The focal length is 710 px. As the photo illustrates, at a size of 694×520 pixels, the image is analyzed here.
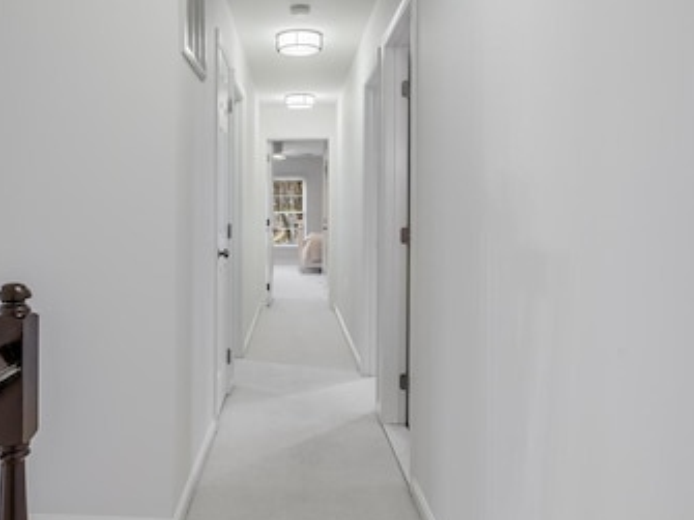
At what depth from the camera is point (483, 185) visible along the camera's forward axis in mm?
1991

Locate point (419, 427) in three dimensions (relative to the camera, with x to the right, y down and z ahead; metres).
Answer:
(0.28, 0.67, 2.94)

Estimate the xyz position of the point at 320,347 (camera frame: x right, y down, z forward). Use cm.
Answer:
(-26, 76, 630)

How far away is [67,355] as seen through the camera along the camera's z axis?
8.28 ft

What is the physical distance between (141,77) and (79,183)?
17.7 inches

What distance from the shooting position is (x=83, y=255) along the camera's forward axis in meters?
2.50

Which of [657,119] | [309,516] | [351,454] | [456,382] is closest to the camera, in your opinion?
[657,119]

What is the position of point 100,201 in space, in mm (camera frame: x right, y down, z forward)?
(-904, -212, 2493)

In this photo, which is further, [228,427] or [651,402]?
[228,427]

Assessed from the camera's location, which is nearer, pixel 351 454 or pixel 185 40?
pixel 185 40

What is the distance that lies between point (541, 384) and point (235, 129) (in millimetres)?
3971

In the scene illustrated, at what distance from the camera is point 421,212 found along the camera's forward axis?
9.46 feet

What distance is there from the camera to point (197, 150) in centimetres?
317

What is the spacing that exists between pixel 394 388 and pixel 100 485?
1923 mm

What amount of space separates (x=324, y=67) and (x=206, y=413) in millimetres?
3702

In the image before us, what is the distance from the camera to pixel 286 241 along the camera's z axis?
52.0ft

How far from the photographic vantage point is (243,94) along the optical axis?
544 cm

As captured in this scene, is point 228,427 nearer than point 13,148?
No

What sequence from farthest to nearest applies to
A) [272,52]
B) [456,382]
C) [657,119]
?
[272,52], [456,382], [657,119]

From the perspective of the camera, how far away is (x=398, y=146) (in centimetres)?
397

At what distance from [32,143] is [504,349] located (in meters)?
1.78

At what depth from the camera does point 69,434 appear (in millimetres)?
2540

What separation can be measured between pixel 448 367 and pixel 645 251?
4.44ft
